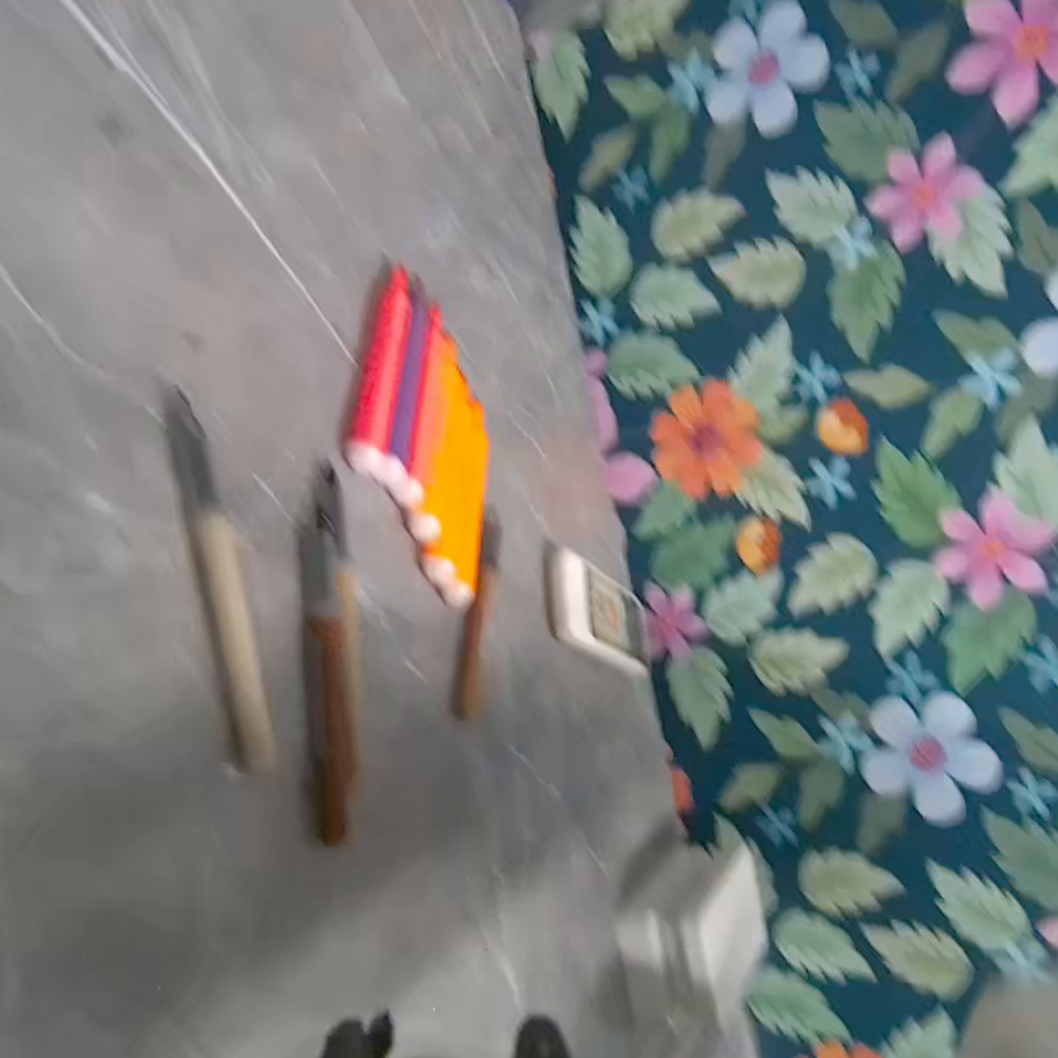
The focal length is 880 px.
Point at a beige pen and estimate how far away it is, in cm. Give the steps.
Pixel: (211, 527)
Edges: (185, 394), (260, 771)
Span in pixels = sqrt((260 - 185)**2 + (771 - 394)**2) = 384 px
Actual span ~ 12.6 cm
Distance = focal length * actual span / span in pixels = 880 * 12.6 / 384 = 28.9 cm
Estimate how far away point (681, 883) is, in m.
0.586
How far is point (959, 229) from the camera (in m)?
0.625
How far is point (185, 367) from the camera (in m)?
0.311
